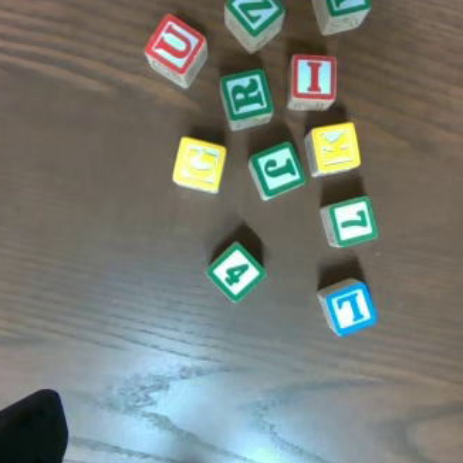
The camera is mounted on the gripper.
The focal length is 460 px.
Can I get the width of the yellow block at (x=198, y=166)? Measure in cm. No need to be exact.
3 cm

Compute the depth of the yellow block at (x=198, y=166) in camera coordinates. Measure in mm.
304 mm

